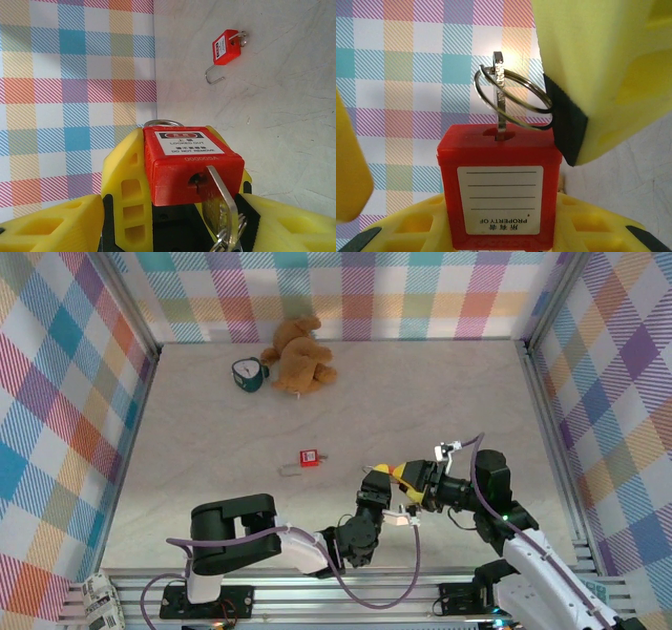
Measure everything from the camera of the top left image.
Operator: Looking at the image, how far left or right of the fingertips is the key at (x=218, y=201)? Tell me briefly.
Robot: For the key at (x=218, y=201): 0.7 inches right.
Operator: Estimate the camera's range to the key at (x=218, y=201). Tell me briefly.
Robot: Roughly 2.7 inches.
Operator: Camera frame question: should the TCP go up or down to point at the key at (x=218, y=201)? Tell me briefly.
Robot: Up, toward the key at (x=218, y=201).
